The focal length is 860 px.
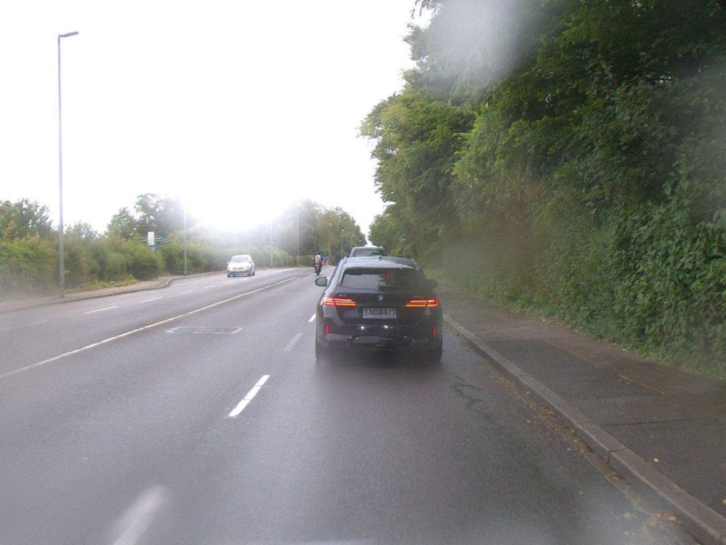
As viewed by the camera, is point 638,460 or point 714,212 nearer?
point 638,460

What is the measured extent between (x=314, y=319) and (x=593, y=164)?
4433 millimetres

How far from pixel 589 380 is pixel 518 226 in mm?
11875

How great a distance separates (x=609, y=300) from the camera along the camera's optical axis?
13430 millimetres

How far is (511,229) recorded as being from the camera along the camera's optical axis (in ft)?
72.8

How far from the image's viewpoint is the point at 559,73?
42.1 ft

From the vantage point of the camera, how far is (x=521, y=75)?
526 inches

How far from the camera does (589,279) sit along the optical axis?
47.2 ft

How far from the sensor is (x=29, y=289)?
33.7 m

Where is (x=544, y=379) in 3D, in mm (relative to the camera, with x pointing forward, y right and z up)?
(10355, 2192, -1227)

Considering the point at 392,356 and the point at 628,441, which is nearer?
the point at 628,441

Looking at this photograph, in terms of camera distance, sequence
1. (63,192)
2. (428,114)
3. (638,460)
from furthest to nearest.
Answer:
(63,192), (428,114), (638,460)

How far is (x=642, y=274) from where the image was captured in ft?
39.9

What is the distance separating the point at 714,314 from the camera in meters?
9.98

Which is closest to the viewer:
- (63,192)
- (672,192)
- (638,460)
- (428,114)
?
(638,460)

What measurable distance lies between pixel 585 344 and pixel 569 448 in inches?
281

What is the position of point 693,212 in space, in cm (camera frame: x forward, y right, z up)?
(1009, 391, 67)

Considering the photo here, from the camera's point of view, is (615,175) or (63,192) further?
(63,192)

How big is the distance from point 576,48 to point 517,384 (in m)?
5.37

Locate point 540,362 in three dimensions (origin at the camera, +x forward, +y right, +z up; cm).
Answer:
(1179, 244, -118)

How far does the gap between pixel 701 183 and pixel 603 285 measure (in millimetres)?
4047

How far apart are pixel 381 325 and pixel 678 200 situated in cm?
410

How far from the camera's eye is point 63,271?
34.0 metres
